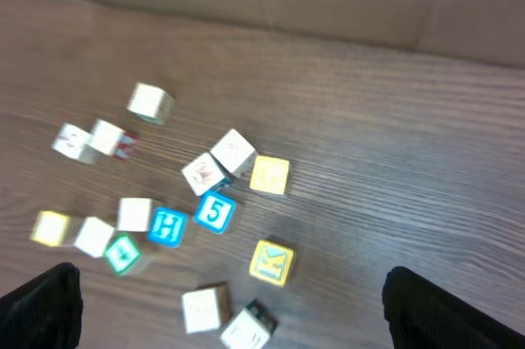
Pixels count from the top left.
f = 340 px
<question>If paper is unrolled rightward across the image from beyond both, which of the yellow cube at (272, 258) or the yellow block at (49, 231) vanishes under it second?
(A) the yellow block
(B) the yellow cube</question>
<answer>B</answer>
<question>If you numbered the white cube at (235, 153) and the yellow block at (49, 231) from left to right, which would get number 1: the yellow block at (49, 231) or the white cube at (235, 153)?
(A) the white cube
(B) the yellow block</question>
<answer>B</answer>
